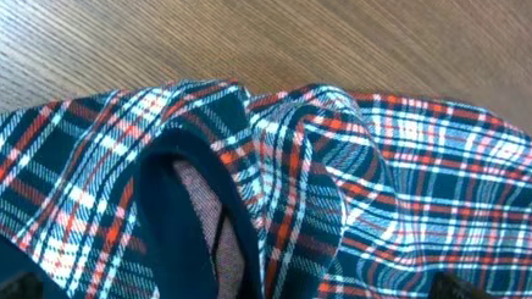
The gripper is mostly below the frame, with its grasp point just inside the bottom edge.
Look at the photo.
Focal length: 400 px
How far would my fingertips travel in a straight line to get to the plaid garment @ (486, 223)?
Roughly 304 millimeters.
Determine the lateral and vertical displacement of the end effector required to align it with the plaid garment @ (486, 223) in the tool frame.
Right by 202 millimeters, down by 122 millimeters.
